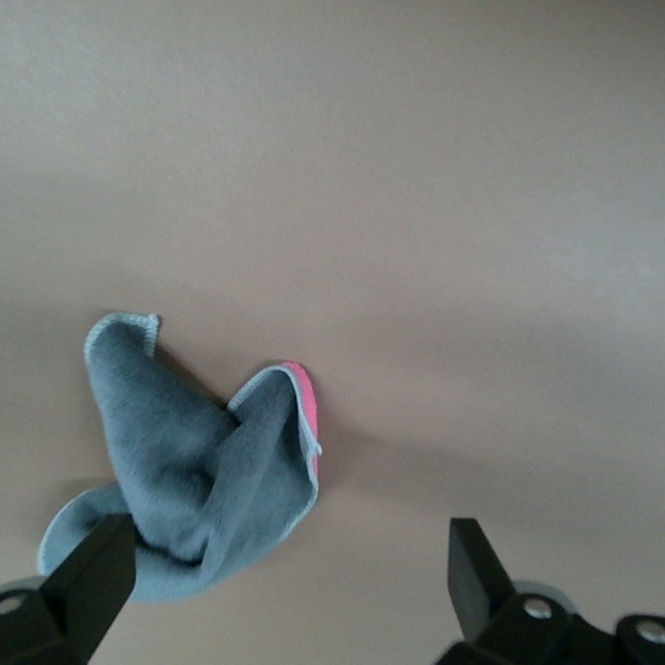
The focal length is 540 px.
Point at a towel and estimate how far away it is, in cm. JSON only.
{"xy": [215, 481], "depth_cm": 28.5}
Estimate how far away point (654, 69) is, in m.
0.285
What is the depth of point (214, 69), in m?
0.286
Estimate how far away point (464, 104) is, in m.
0.289
